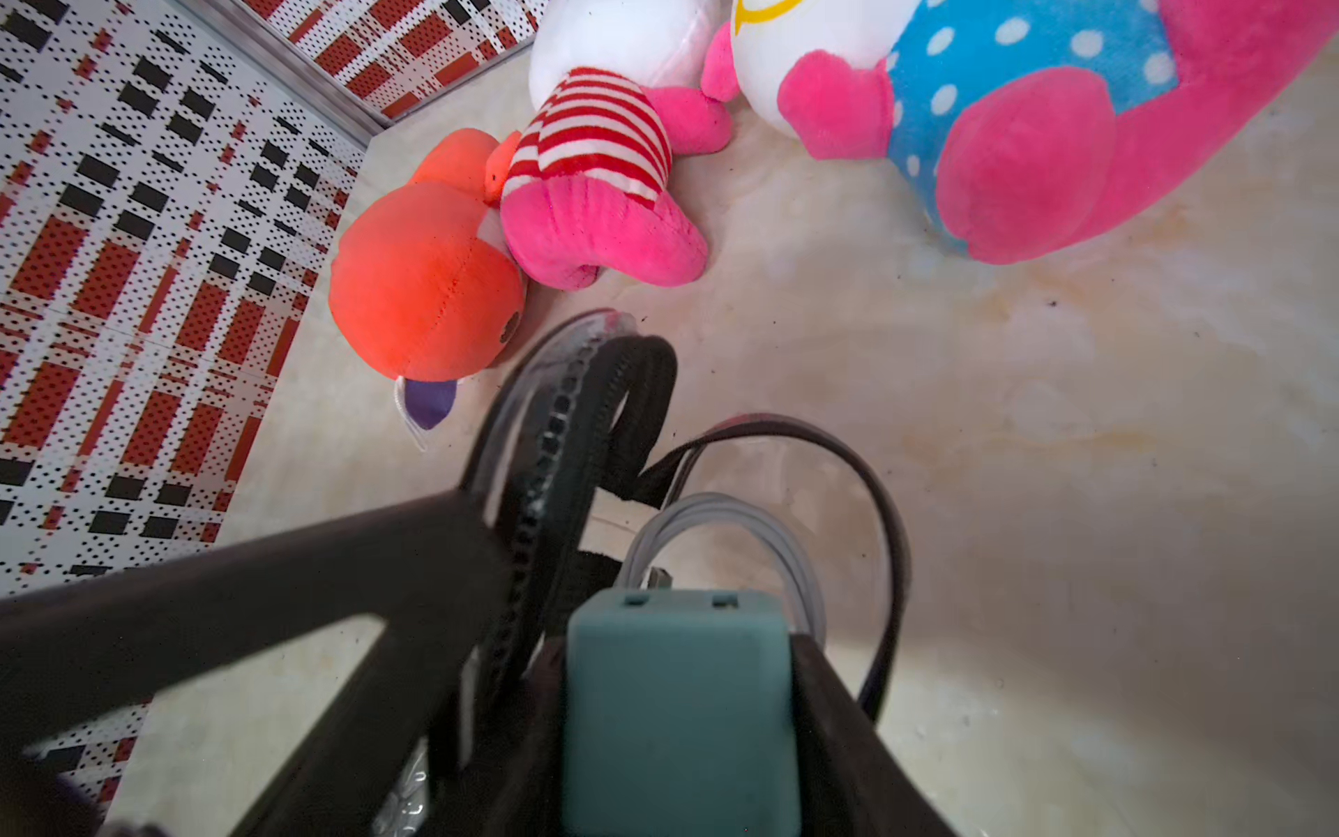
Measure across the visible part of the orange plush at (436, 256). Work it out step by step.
True span ≈ 9.3 cm
Opposite edges: (332, 264), (508, 251)
Span in pixels = √((508 − 332)² + (264 − 251)²) = 176 px
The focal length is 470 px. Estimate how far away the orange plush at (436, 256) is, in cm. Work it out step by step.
Depth = focal length × true span ÷ span in pixels = 470 × 9.3 ÷ 176 = 24.8 cm
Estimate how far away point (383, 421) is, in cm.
37.4
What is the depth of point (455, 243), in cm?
24.5
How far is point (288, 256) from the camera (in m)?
0.564
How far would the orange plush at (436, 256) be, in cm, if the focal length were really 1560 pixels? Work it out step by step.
Depth = focal length × true span ÷ span in pixels = 1560 × 9.3 ÷ 176 = 82.4 cm
